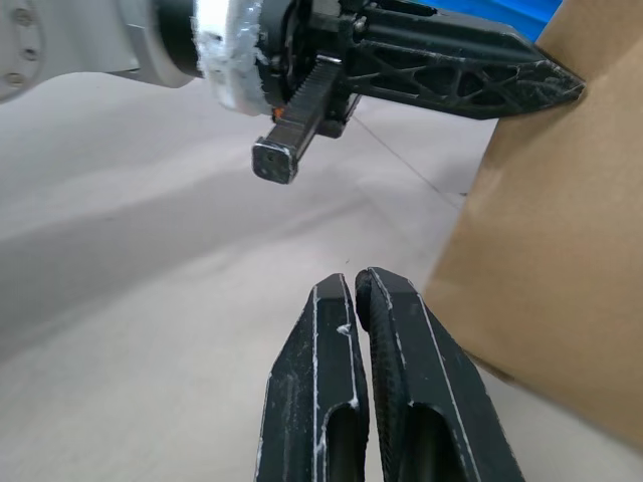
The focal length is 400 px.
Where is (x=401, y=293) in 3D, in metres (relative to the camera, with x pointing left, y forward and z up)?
(-0.017, 0.079, -0.011)

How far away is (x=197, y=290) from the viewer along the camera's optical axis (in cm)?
19.3

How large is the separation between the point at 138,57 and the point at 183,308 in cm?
10.8

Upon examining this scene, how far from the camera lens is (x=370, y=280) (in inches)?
3.64

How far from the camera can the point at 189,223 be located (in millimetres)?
224

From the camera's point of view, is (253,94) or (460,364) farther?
(253,94)

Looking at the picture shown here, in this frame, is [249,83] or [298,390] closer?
[298,390]

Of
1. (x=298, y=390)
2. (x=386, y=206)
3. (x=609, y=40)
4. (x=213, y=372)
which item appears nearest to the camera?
(x=298, y=390)

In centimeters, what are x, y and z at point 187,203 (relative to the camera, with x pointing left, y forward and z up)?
(7.7, 23.4, 2.2)

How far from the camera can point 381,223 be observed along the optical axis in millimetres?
223

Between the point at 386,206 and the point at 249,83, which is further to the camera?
the point at 386,206

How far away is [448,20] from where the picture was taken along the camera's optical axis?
0.125 meters

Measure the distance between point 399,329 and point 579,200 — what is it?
8.9cm

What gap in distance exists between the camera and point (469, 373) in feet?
0.213

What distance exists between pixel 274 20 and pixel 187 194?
0.144m

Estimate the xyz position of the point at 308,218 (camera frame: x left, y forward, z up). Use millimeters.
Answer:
(5, 226, 13)

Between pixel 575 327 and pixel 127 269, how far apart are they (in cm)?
19.7

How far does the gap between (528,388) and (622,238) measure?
0.069m

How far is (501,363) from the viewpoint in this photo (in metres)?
0.151

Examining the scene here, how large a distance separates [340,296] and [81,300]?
0.535 feet

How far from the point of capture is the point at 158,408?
0.155m

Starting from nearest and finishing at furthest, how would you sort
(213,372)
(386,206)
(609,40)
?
(609,40) < (213,372) < (386,206)

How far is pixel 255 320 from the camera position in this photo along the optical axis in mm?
181
